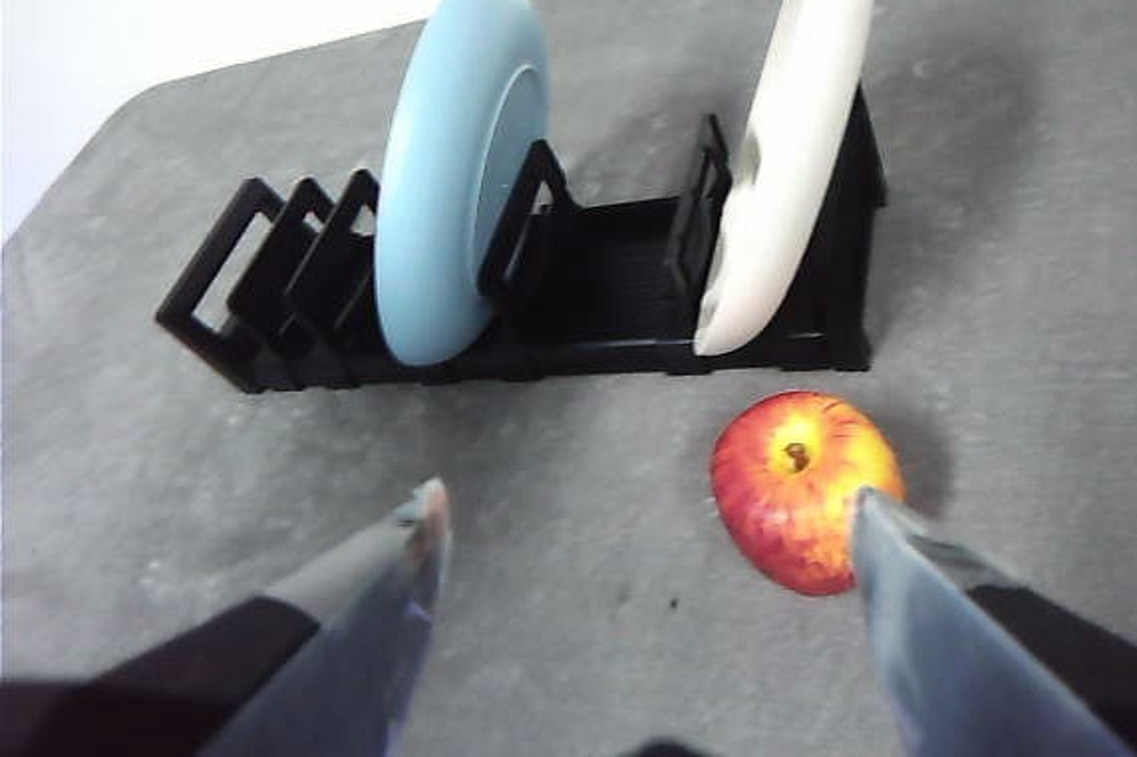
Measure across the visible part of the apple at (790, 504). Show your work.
Real size ≈ 6.9 cm
Edges: (755, 566), (848, 404)
Size in the image = √((848 − 755)² + (566 − 404)²) = 187 px
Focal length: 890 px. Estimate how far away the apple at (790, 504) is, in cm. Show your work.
Distance = focal length × real size ÷ size in the image = 890 × 6.9 ÷ 187 = 32.8 cm
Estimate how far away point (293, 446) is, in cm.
52.7
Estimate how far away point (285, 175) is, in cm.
73.2
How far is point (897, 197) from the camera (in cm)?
47.0
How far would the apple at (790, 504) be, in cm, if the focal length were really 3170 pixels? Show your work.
Distance = focal length × real size ÷ size in the image = 3170 × 6.9 ÷ 187 = 117.0 cm
